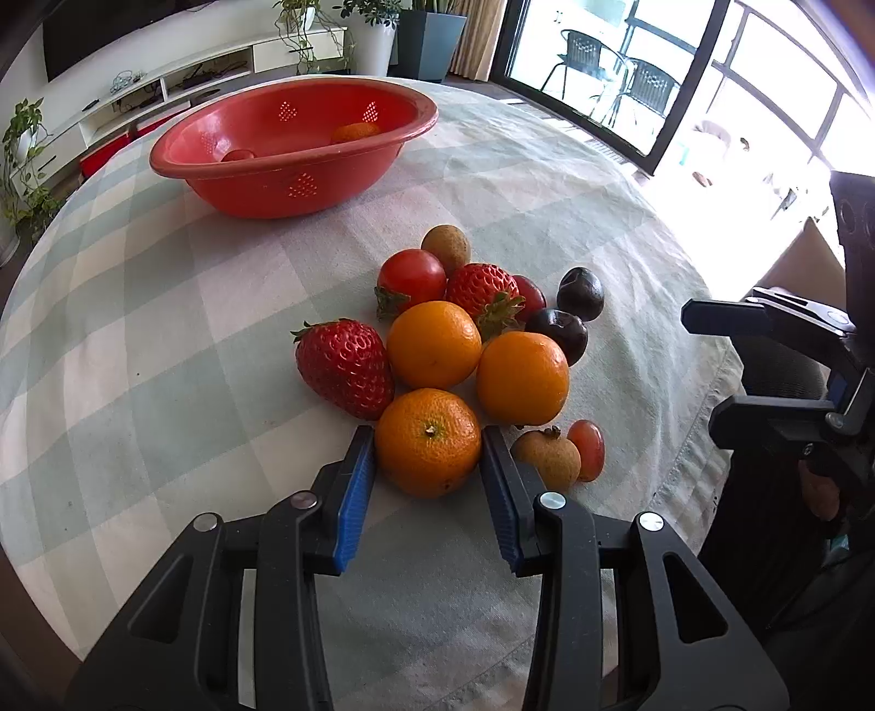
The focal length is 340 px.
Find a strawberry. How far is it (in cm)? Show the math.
Pixel: (346, 367)
Endpoints: (339, 319), (350, 415)
Span in the image = √((350 − 339)² + (415 − 319)²) = 97 px
True span ≈ 3.6 cm
Distance from the camera = focal length × true span / span in the image = 340 × 3.6 / 97 = 12.6 cm
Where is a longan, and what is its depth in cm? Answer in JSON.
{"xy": [548, 460], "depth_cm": 11.0}
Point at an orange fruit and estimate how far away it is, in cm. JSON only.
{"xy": [354, 132], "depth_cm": 20.0}
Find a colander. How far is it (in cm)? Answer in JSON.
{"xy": [296, 179], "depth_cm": 14.3}
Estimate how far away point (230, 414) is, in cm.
12.4
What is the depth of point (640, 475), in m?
0.128
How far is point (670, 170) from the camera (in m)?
1.769
